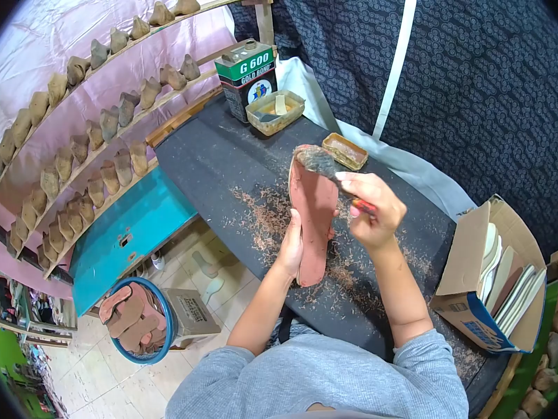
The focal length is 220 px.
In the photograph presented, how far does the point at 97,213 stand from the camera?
0.611 meters

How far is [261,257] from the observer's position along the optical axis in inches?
18.86

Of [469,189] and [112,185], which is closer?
[469,189]

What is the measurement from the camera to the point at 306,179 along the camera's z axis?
12.56 inches

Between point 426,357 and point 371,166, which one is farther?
point 371,166

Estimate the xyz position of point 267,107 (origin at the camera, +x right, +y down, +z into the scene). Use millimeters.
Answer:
(-42, -353, 691)

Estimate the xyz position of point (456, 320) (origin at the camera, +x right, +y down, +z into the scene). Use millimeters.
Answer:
(408, 260, 315)

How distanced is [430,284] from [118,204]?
1.329 metres

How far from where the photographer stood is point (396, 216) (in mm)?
200

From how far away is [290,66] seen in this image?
738 mm

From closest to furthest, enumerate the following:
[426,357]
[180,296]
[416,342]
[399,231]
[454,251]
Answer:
[426,357]
[416,342]
[454,251]
[399,231]
[180,296]

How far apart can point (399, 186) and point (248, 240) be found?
0.434 metres

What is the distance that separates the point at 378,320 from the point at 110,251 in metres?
1.123

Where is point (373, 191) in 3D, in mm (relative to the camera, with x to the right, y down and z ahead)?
(90, -17, 190)

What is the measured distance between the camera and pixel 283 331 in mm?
425

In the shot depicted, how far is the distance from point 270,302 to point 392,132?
0.640 m

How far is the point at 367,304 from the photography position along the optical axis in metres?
0.411

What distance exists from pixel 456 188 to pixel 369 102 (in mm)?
440

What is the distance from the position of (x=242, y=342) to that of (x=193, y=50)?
4.307ft

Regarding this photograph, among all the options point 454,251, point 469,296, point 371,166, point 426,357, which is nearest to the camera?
point 426,357

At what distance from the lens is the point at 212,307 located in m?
1.228

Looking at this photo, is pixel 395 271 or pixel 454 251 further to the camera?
pixel 454 251

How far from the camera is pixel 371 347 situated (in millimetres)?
362
